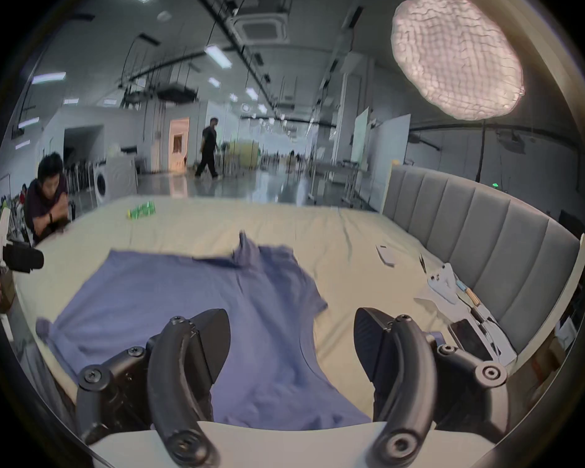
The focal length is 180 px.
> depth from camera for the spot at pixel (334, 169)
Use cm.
Its depth is about 306.5 cm.
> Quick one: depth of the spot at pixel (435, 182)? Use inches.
I'd say 23.6 in.
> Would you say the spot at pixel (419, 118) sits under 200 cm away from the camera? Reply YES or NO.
NO
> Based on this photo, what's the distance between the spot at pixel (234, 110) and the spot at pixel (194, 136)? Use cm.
Looks like 196.7 cm.
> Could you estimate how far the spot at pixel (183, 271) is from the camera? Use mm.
About 392 mm.
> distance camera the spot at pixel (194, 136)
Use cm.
About 559.9 cm.
